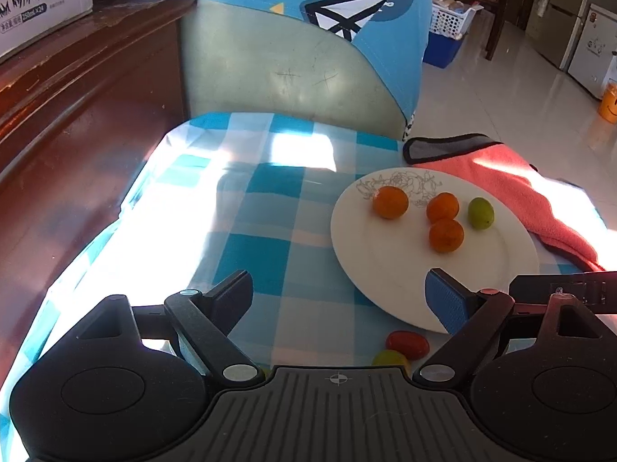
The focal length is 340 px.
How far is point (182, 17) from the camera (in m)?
0.355
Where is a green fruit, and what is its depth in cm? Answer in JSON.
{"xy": [480, 213], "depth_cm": 31.8}
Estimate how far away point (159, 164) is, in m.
0.354
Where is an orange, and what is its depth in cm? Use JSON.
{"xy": [390, 202], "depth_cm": 31.1}
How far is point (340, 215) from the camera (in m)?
0.308
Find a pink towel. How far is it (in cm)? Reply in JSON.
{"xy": [493, 168], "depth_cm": 38.7}
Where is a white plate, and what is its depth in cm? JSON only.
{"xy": [388, 257], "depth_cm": 28.5}
